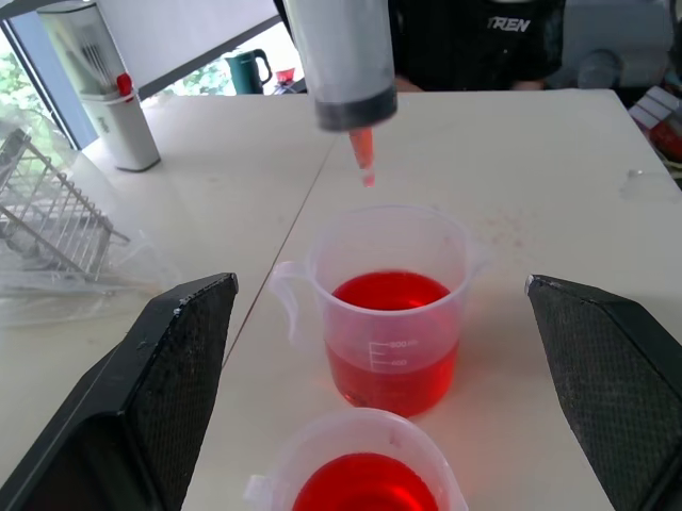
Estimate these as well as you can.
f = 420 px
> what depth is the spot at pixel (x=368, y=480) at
Maybe 20.3 cm.
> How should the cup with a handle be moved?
Slowly, keeping it upright
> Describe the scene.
Two translucent plastic cups holding red liquid stand on a pale tabletop, with a clear tube with a red-filled tip hanging above one of them. Black gripper fingers frame the view on both sides. A wire rack, a white container with utensils and a dark mug are farther back, and someone in a black top is at the far side of the table.
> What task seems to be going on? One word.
Pipetting
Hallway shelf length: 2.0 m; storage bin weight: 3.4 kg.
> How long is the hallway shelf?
The hallway shelf is 2.0 m long.
